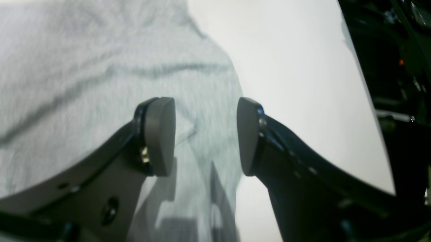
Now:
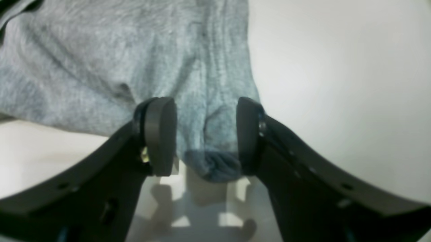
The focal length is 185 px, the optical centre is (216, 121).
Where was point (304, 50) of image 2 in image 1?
[267, 223]
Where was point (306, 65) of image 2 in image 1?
[269, 233]
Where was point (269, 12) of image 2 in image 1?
[246, 199]
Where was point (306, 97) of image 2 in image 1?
out of view
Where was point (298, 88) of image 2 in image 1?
out of view
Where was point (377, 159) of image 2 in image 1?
out of view
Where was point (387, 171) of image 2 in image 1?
out of view
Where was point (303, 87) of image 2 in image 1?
out of view
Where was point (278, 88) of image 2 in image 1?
out of view
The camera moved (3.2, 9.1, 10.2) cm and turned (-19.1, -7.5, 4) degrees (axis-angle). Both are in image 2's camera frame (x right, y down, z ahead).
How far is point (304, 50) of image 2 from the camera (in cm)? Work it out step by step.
Match in image 1: (267, 223)
Lens distortion: small
Without the rotation = (267, 223) rotated by (19.1, 7.5, -4) degrees = (291, 151)
Disparity in y = 151 - 50 = 101 px
Pixels from centre = 151 - 121 = 30 px
Depth = (focal length * move down - pixels from centre * move ahead) / disparity = (185 * 9.1 - 30 * 10.2) / 101 = (1683.5 - 306) / 101 = 1377.5 / 101 = 13.6 cm
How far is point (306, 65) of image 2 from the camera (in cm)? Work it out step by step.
Match in image 1: (269, 233)
Lens distortion: small
Without the rotation = (269, 233) rotated by (19.1, 7.5, -4) degrees = (293, 159)
Disparity in y = 159 - 65 = 94 px
Pixels from centre = 159 - 121 = 38 px
Depth = (focal length * move down - pixels from centre * move ahead) / disparity = (185 * 9.1 - 38 * 10.2) / 94 = (1683.5 - 387.6) / 94 = 1295.9 / 94 = 13.8 cm
